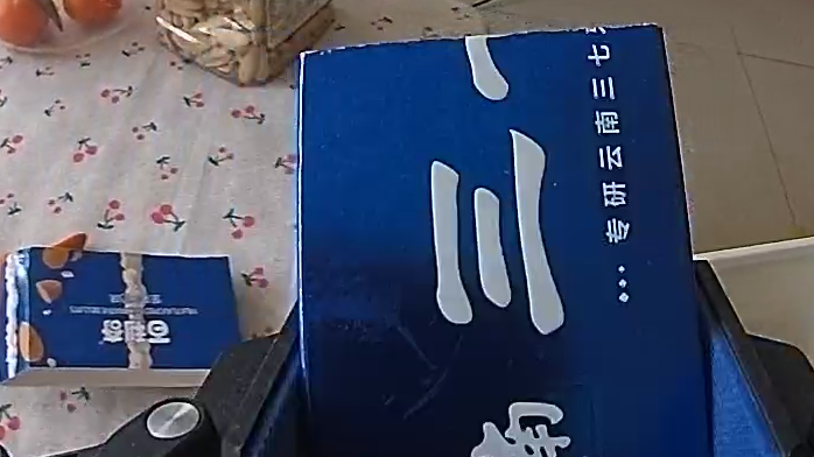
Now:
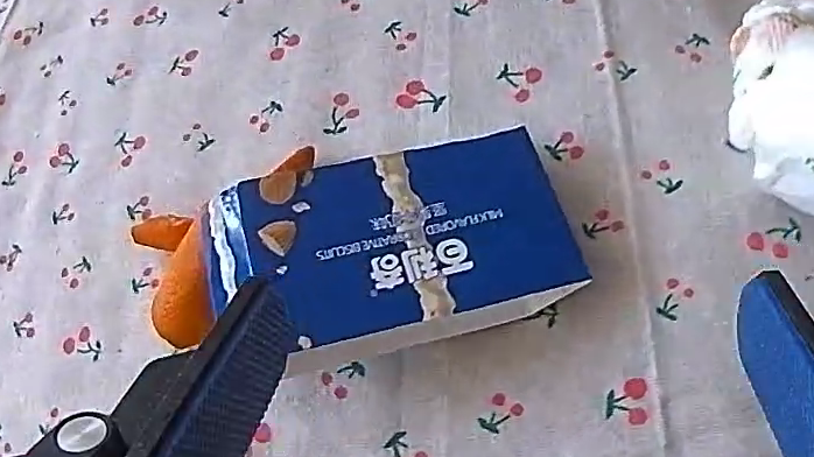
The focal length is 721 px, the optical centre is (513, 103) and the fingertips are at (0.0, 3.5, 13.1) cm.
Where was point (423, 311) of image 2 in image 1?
[129, 362]
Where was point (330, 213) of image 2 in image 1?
[85, 283]
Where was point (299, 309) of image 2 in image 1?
[51, 341]
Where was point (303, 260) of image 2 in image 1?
[61, 310]
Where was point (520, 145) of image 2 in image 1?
[221, 269]
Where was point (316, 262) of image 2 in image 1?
[68, 313]
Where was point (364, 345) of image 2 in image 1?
[87, 376]
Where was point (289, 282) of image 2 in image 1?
[49, 322]
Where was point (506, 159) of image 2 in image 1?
[209, 277]
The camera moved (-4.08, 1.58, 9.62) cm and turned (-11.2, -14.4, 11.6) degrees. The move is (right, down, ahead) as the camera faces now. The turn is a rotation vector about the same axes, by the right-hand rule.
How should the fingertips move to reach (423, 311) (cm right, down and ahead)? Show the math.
In image 1: (129, 362)
Lens distortion: too large to triangulate
Estimated depth ≈ 18.2 cm
Right of the camera ≈ -2.4 cm
Down from the camera ≈ 5.4 cm
From the fingertips = (right, down, depth) − fingertips = (-2.4, 5.4, 18.2) − (0.0, 3.5, 13.1) = (-2.4, 1.9, 5.1) cm
Between the fingers? no
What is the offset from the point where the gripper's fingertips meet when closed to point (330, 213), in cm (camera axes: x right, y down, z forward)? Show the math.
In image 1: (85, 283)
Lens distortion: too large to triangulate
Estimated depth ≈ 19.6 cm
Right of the camera ≈ -5.1 cm
Down from the camera ≈ 3.1 cm
From the fingertips = (right, down, depth) − fingertips = (-5.1, 3.1, 19.6) − (0.0, 3.5, 13.1) = (-5.1, -0.4, 6.5) cm
Between the fingers? no
